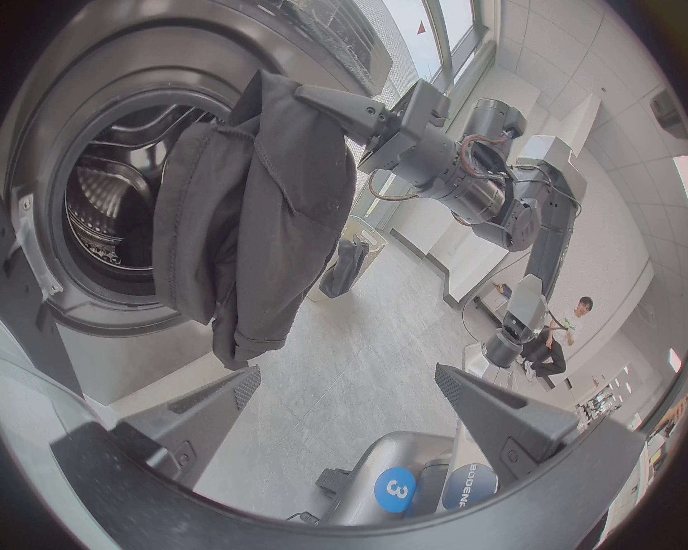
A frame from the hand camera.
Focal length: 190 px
**Roughly how far is the point at 435,177 from the point at 446,272 in the actual scene, in meters?**
Looks like 2.66 metres.

**How much distance lies between the point at 493,323 and the point at 413,270, point to point, in meters?**
I get 1.59 metres.

**Range to the point at 379,404, in meters?**
The camera is 0.62 metres from the point at 379,404.

**For this image, determine the depth of the point at 305,233. I need it in meters.**
Estimated at 0.16 metres.

**How far is the point at 379,404 away from the point at 305,233, in meters?**
Around 0.73 metres, point to point.

**How far away from the viewer does the point at 413,270 sit, in meters?**
Looks like 1.90 metres.

